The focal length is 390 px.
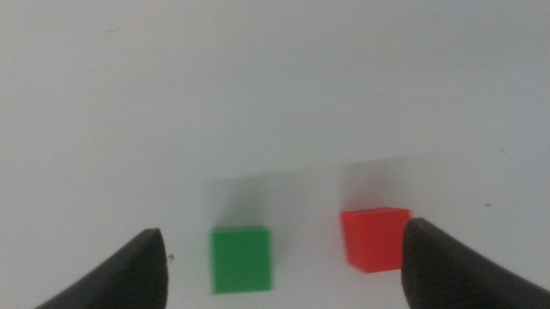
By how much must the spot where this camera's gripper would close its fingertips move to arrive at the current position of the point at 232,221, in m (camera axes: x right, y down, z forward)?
(-0.043, 0.031, 0.240)

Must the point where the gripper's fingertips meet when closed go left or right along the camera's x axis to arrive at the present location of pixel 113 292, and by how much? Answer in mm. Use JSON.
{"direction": "left", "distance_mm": 39}

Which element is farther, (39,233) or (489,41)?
(489,41)

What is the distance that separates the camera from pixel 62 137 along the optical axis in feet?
1.158

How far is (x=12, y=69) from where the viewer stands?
35.6 centimetres

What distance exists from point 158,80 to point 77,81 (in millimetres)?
72

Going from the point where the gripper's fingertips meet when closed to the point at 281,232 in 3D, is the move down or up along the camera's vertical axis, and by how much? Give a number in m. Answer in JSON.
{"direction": "down", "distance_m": 0.041}

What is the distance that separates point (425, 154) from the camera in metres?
0.388

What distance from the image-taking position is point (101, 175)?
353 millimetres

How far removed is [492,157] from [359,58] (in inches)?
6.60

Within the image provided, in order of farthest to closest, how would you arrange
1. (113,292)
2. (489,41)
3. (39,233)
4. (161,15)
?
(489,41)
(161,15)
(39,233)
(113,292)

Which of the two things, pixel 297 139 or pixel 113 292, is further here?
pixel 297 139

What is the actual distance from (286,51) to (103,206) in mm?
226

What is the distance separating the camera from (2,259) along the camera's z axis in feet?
1.096

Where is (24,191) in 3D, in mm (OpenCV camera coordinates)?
(-219, 33, 343)

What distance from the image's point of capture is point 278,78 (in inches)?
15.07

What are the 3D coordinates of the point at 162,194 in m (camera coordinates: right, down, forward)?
(-0.103, 0.037, 0.357)

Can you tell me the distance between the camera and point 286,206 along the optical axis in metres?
0.365

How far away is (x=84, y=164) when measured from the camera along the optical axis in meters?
0.352

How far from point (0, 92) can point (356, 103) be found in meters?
0.331

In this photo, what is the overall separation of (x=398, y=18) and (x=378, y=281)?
26.5cm

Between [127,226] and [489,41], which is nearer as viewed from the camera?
[127,226]

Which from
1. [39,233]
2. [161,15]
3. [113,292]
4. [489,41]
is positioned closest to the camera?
[113,292]

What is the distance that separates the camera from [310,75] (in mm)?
387

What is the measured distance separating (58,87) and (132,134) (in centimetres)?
7.8

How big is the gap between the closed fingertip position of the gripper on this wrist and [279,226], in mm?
246

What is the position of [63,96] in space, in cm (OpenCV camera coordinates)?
(-19.3, -5.3, 35.7)
